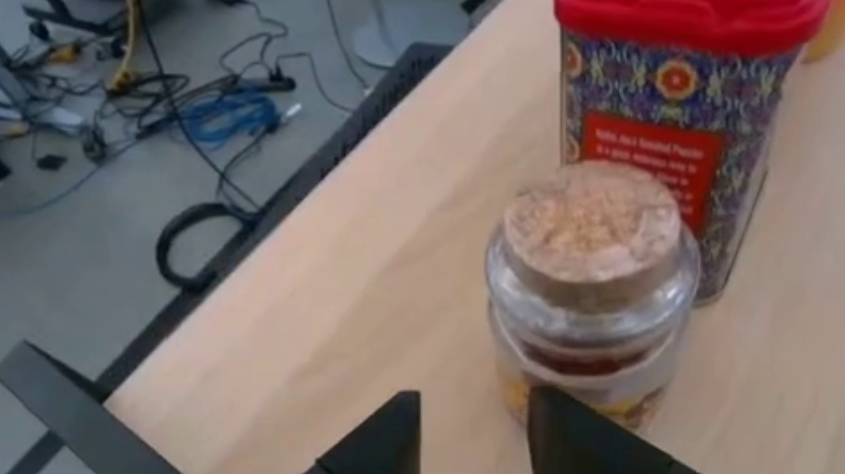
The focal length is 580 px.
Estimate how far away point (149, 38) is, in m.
2.333
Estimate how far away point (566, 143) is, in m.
0.142
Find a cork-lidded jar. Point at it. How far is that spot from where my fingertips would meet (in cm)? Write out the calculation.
Where the fingertips would meet: at (482, 415), depth ≈ 11.0 cm
Cork-lidded jar: at (593, 251), depth ≈ 10.4 cm
Ahead = object depth - fingertip depth = 10.4 - 11.0 = -0.6 cm
Right of the fingertips ≈ 1.9 cm
Down from the fingertips ≈ -3.0 cm
Total distance = sqrt(ahead^2 + right^2 + down^2) = sqrt((-0.6)^2 + 1.9^2 + (-3.0)^2) = 3.6 cm
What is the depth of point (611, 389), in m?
0.116
